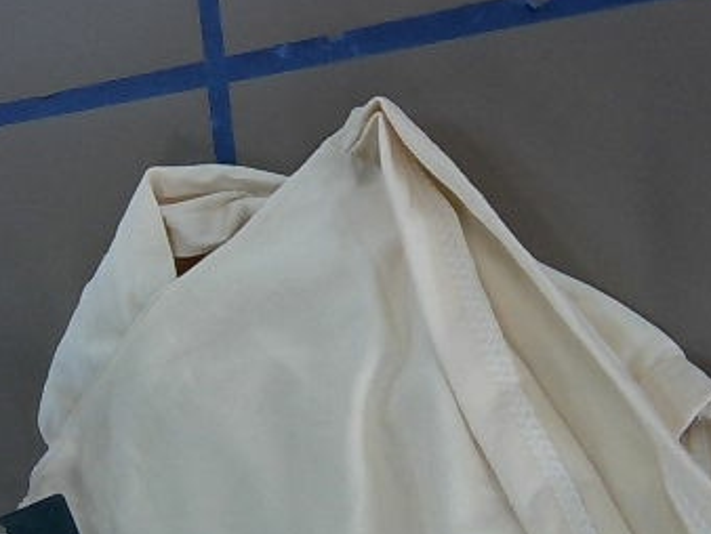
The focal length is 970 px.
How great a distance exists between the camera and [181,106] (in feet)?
1.238

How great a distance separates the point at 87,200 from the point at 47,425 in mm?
94

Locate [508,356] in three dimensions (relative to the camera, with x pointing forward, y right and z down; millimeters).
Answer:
(299, 47, 27)

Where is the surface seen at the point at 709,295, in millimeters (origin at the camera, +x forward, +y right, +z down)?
(277, 101, 8)

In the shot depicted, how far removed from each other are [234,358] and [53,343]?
121 millimetres

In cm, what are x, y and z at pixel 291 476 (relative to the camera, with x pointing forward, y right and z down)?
(34.2, -2.3, 7.3)

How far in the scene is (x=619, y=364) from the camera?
0.275m

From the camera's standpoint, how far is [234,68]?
1.188 ft

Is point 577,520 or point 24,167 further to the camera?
point 24,167

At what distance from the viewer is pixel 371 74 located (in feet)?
1.088

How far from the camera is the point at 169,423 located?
1.185 ft

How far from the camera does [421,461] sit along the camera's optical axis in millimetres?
321

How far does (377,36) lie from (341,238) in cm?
7.0

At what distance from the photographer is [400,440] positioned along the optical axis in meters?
0.325

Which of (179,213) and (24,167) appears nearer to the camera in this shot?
(179,213)

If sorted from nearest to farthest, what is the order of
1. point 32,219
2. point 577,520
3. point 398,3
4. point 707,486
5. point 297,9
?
point 707,486 → point 577,520 → point 398,3 → point 297,9 → point 32,219

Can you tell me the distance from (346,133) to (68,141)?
0.470ft

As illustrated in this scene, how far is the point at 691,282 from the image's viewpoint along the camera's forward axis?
0.280 m

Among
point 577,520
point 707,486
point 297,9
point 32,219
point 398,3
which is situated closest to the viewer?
point 707,486

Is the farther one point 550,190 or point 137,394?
point 137,394

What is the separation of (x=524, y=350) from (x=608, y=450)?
3.8cm

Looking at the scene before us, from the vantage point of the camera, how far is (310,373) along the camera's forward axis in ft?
1.094

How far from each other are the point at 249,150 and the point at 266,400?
3.68 inches
